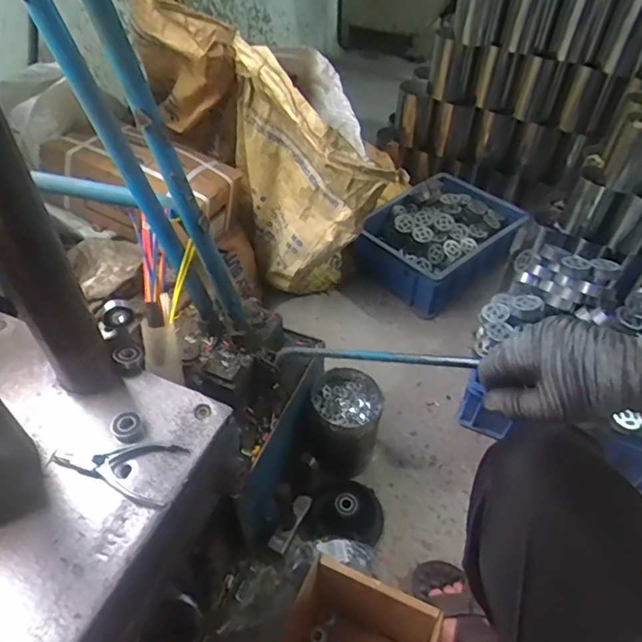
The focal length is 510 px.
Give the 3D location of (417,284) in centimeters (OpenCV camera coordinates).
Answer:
(24.6, -9.3, 131.6)

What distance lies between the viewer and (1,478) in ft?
1.680

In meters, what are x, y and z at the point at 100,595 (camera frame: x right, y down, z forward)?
(-0.203, 0.253, 0.476)

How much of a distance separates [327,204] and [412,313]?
16.88 inches

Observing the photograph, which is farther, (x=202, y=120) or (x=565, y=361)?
(x=202, y=120)

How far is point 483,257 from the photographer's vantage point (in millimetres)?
1350

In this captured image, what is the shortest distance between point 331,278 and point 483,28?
79.0 cm

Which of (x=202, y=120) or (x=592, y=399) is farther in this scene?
(x=202, y=120)

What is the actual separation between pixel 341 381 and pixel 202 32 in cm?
72.7

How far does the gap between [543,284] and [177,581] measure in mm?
871

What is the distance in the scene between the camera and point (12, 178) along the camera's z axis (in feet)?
1.431

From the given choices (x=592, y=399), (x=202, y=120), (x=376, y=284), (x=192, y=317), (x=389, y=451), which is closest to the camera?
(x=592, y=399)

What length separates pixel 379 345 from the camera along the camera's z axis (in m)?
1.299

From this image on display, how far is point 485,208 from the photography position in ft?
4.927

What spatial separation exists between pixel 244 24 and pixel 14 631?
1993 mm

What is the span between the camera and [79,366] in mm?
599

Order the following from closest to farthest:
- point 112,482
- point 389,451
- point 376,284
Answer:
point 112,482 < point 389,451 < point 376,284

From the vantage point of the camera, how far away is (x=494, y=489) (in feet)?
1.766

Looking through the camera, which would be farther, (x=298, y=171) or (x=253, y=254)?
(x=253, y=254)

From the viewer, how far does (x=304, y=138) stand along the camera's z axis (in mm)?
1020

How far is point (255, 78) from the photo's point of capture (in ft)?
3.318

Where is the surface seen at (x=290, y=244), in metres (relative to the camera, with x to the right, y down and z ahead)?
(-0.071, -0.180, 1.202)

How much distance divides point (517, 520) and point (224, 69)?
966mm
